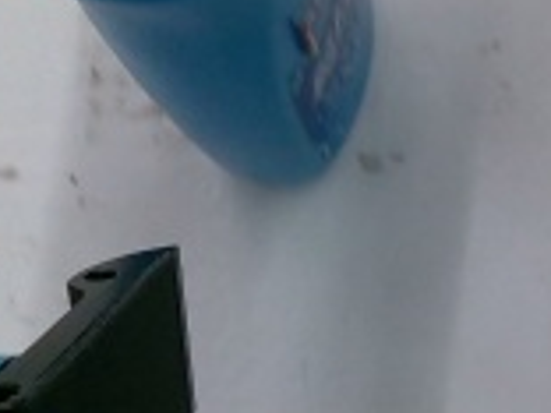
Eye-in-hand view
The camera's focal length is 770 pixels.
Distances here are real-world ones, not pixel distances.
The spot at <19, 114> and the spot at <294, 178> are 101 mm apart.
Ranking the spot at <19, 114> and the spot at <150, 298> by depth, the farther comes out as the spot at <19, 114>.
In this image, the depth of the spot at <475, 157> is roughly 261 mm.
In the real scene, the spot at <68, 248> and the spot at <475, 157> are separated by 144 mm, point to point.
The straight-line distance between the spot at <400, 287> and the spot at <446, 164> is 46 mm.
The image puts the spot at <68, 248> at a depth of 281 mm.
The spot at <294, 178> has a depth from the camera of 259 mm.
The distance between the lens and the spot at <400, 287> is 260 mm.
